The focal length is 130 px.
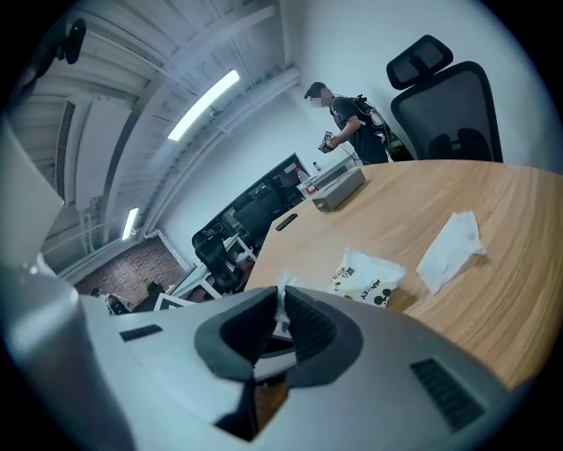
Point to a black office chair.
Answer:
(440, 106)

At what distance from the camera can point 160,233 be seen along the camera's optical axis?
11.126 feet

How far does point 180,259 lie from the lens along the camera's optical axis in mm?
3628

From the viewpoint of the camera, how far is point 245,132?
2440mm

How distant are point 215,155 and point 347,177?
3.070 meters

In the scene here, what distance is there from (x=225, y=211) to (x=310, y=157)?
2364mm

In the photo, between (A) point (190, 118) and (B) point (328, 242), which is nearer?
(B) point (328, 242)

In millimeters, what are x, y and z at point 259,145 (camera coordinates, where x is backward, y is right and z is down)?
(-2547, -458, -1625)

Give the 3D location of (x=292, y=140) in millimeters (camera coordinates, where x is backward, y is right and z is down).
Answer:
(-2462, 237, -1691)

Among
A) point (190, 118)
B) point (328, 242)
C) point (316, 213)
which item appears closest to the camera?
point (328, 242)

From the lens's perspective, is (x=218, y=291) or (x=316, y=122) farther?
(x=316, y=122)

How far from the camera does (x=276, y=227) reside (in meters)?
0.818

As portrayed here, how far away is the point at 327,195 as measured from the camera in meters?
0.503

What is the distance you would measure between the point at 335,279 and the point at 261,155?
2.909 metres

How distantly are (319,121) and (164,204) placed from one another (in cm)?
400.7

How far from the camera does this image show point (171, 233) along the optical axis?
3468 millimetres

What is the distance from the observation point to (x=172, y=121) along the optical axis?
1503 mm

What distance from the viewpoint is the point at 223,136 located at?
211.7 cm
